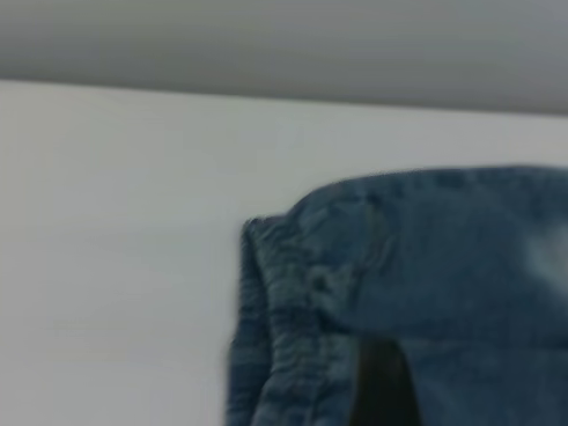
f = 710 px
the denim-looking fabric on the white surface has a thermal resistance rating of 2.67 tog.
Question: what depth is the pants seen at (484,328) at
[inches] Roughly is fine.
Answer: About 22 inches.

Question: Range to point (248,386)? [inches] Roughly is fine.
Answer: About 20 inches.

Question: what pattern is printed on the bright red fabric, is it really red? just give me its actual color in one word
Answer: blue

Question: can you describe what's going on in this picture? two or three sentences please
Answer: a piece of dark blue, denim-looking fabric with thick seams is lying on a plain white surface. a grey strip runs along the top of the view, and a dark blurry shape sits in front of the fabric near the bottom. the whole picture is a bit soft and out of focus.

Question: Calculate the distance from the pants seen at (484,328) to point (507,21). [inches] Roughly is fine.
Answer: About 13 inches.

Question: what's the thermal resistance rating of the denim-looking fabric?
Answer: the fabric's thermal resistance rating is 2.67 tog.

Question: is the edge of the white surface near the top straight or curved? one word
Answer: straight

